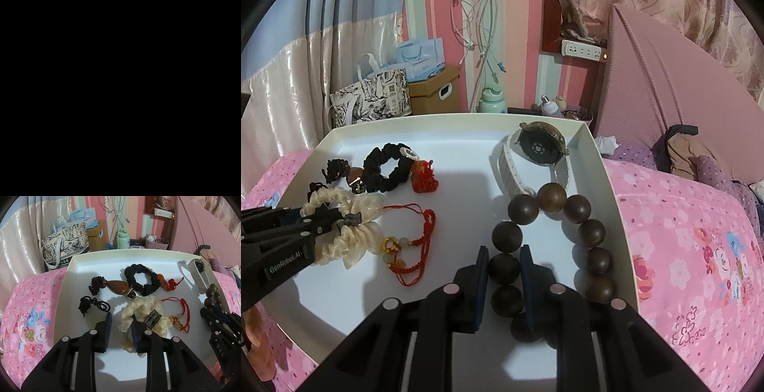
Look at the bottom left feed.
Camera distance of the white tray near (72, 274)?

155 millimeters.

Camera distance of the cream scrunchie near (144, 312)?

114 millimeters.

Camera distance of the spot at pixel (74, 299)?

146 millimeters.

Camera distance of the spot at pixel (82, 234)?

349 millimeters.

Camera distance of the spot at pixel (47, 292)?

144 millimeters.

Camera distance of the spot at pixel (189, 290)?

153 millimeters.

